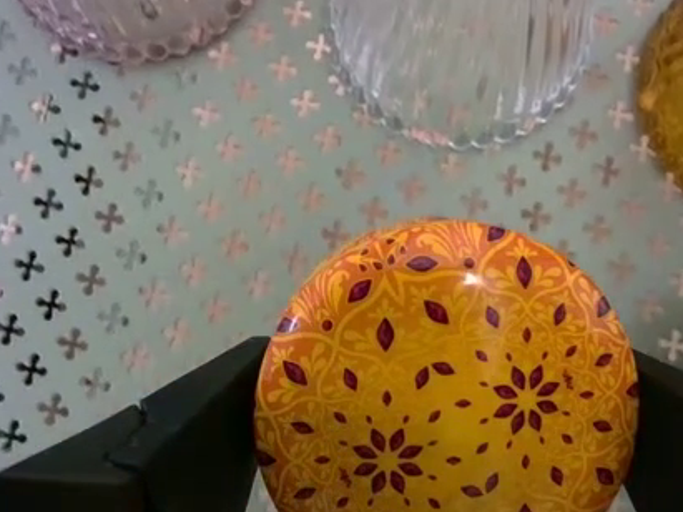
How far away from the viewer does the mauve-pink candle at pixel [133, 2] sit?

about 136 millimetres

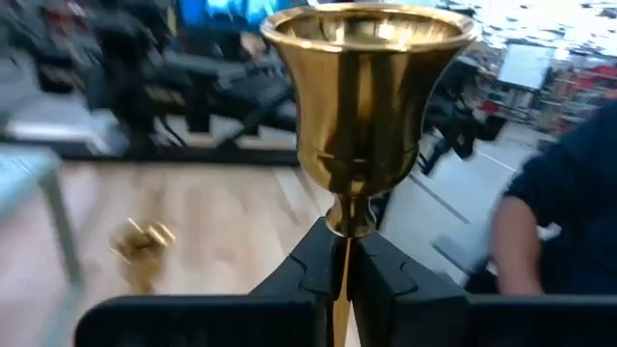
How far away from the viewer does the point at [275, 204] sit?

about 549 millimetres

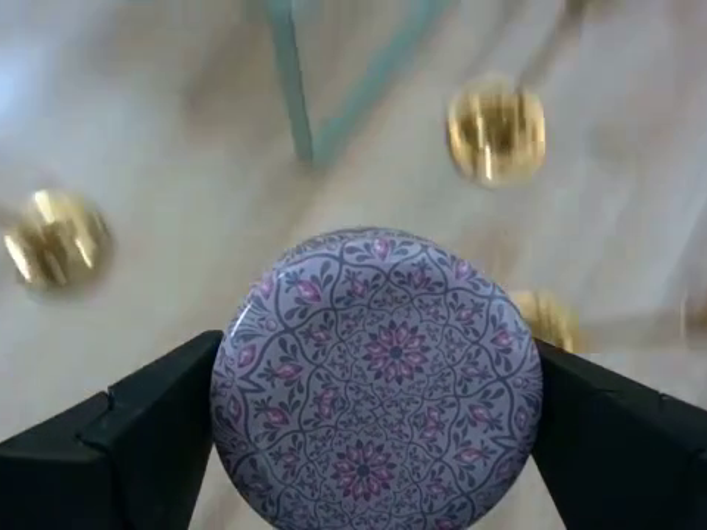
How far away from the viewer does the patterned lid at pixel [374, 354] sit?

about 89 millimetres

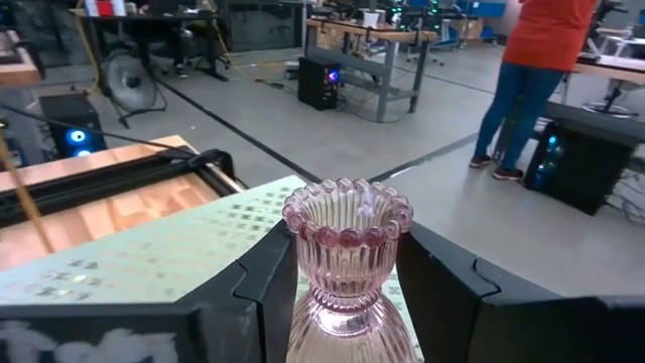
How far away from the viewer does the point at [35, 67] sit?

about 1235 millimetres

